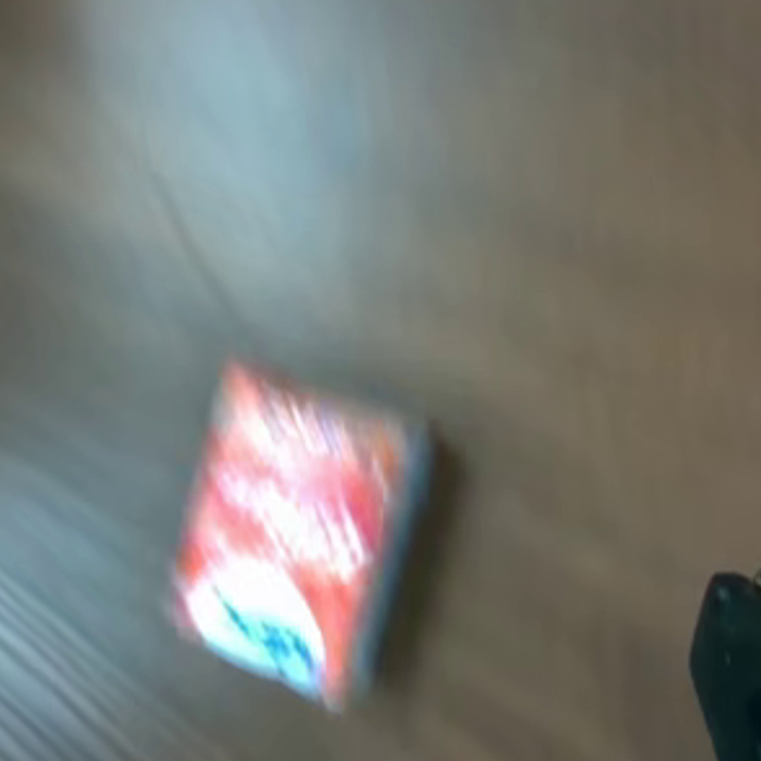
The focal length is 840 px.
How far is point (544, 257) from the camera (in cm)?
22.7
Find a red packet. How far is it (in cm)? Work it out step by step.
Location: (314, 464)
Edges: (254, 668), (333, 400)
Apparent span = sqrt((333 - 254)^2 + (668 - 400)^2) = 279 px
True span: about 7.2 cm
Distance = focal length * true span / apparent span = 840 * 7.2 / 279 = 21.7 cm
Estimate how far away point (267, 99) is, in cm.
26.5
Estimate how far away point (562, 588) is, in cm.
21.7
